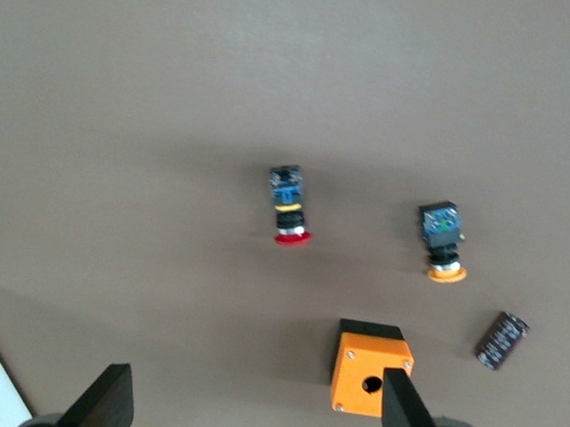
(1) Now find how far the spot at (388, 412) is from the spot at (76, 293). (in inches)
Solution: roughly 17.8 in
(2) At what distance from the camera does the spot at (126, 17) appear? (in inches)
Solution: roughly 16.4 in
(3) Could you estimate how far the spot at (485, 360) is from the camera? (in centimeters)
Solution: roughly 47.4 cm
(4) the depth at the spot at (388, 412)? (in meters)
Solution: roughly 0.142 m
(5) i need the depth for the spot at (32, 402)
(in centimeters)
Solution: roughly 54.0 cm
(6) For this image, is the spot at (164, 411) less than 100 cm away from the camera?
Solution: yes
